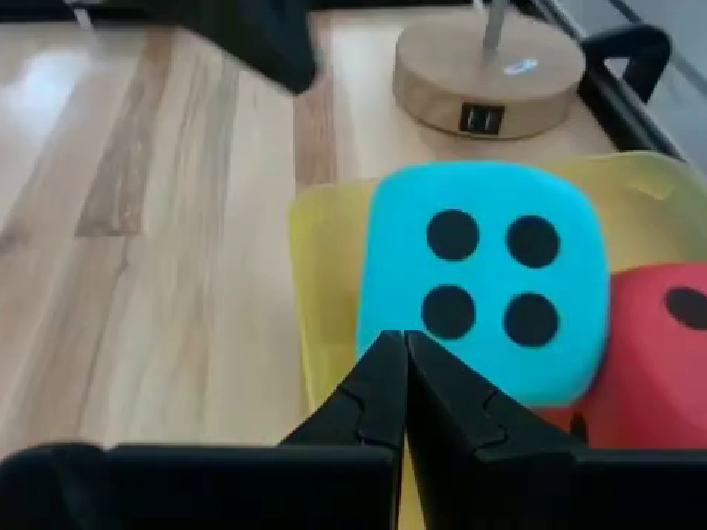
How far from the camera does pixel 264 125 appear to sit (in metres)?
0.35

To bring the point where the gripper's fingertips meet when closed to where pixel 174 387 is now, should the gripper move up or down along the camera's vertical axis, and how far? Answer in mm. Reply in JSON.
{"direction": "down", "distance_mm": 38}

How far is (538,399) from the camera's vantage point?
0.14 m

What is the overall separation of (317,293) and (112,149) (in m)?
0.19

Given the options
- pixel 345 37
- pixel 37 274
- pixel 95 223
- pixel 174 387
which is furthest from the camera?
pixel 345 37

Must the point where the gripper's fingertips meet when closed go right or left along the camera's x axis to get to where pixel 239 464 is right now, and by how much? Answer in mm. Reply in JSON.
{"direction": "left", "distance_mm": 20}

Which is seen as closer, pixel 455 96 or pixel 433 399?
pixel 433 399

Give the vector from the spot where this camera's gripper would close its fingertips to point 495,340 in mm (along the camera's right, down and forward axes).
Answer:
(32, 5, 38)

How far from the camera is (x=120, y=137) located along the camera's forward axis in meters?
0.34

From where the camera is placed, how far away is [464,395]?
2.84 inches

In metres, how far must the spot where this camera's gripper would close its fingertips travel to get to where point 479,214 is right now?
0.07

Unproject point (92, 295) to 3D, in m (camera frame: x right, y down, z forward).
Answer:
(-0.139, 0.016, 0.255)

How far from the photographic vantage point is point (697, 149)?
1683mm

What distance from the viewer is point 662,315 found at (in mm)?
149

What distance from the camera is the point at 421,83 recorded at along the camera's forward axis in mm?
336

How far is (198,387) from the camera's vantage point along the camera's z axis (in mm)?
222

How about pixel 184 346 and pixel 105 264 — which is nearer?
pixel 184 346

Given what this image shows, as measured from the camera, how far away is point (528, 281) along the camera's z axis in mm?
150

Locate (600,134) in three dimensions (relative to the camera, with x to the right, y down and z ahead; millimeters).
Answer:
(178, -94, 343)

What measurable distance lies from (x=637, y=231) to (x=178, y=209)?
26.6 centimetres

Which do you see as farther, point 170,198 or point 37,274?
point 170,198

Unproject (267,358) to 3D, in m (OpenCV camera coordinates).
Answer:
(-0.041, 0.045, 0.232)

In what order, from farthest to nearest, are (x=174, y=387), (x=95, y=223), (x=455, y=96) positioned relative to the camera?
(x=455, y=96), (x=95, y=223), (x=174, y=387)

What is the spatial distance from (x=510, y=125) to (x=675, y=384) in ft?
0.77

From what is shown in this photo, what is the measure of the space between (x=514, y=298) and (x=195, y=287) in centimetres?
17.4

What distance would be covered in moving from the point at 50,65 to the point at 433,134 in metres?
0.33

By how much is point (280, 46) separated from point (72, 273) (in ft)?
0.63
